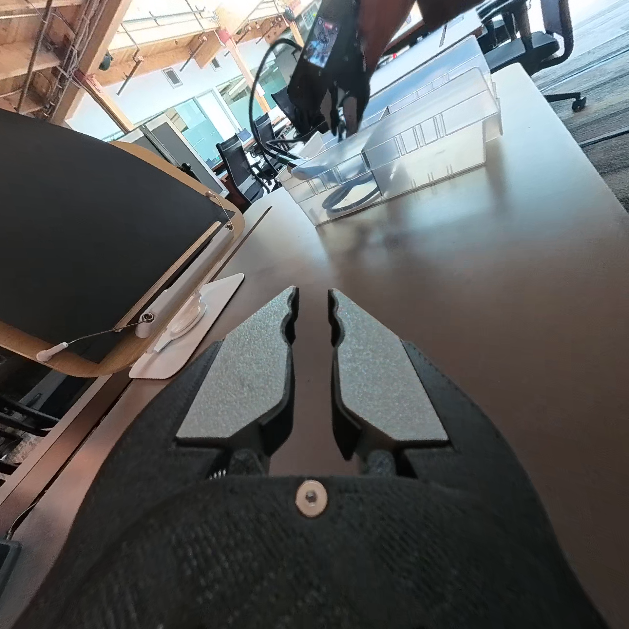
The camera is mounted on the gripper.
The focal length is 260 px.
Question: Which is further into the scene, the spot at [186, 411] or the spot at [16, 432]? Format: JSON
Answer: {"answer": "spot at [16, 432]"}

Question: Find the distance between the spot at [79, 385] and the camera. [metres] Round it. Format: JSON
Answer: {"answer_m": 1.4}

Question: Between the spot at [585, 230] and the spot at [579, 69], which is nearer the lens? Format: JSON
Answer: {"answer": "spot at [585, 230]"}

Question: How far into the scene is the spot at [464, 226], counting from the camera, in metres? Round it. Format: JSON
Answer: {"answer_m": 0.3}

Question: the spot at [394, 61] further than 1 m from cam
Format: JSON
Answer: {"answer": true}

